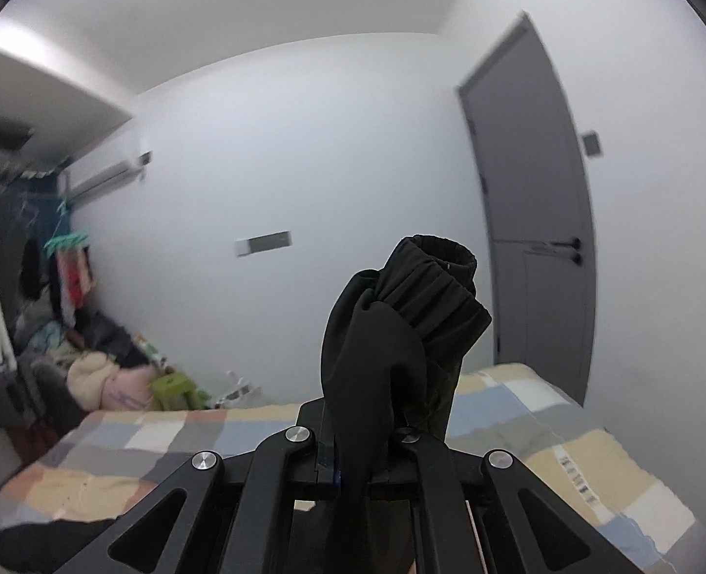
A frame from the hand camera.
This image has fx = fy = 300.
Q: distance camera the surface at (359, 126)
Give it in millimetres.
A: 1679
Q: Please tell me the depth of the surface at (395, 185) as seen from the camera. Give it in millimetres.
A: 1743
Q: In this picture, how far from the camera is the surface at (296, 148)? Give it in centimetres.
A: 168.0
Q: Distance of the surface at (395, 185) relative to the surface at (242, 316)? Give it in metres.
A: 1.248
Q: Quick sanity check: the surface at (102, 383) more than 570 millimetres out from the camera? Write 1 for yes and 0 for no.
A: 1
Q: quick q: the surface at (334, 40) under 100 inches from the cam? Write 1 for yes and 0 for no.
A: 1
